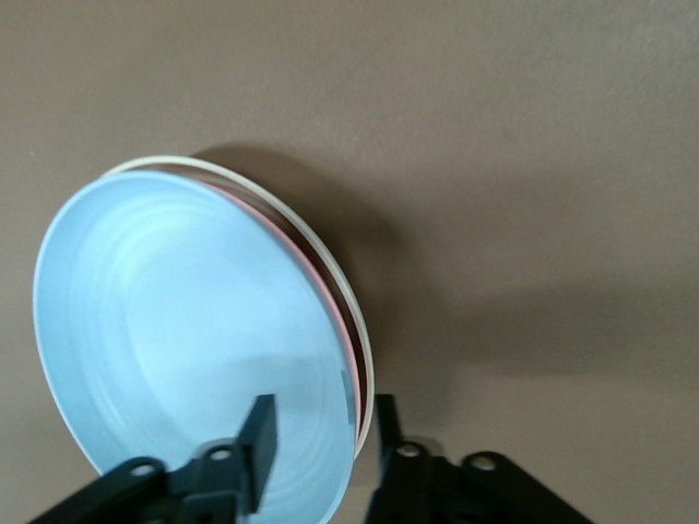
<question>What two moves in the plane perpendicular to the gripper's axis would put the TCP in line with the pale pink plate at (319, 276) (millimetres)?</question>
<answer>left by 2, then up by 54</answer>
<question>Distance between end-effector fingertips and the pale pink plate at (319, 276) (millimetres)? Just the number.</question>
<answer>55</answer>
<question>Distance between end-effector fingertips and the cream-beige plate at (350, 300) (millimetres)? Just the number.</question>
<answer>49</answer>
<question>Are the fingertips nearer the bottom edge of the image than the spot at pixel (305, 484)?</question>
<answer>no</answer>
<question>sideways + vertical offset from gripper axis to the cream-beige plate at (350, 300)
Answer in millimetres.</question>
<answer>right by 10, then up by 41</answer>
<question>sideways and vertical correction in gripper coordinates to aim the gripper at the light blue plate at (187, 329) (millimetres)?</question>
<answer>left by 73, then up by 20</answer>
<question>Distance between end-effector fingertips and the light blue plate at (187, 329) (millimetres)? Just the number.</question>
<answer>94</answer>
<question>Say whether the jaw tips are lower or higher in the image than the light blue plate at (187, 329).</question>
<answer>lower</answer>
